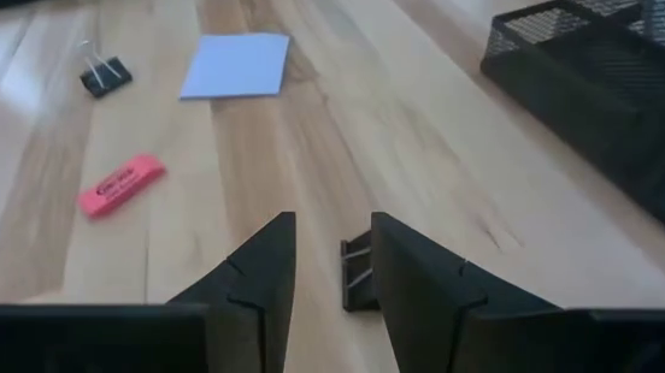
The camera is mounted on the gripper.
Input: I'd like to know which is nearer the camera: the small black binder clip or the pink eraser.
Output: The pink eraser.
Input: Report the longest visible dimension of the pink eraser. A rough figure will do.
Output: 0.05m.
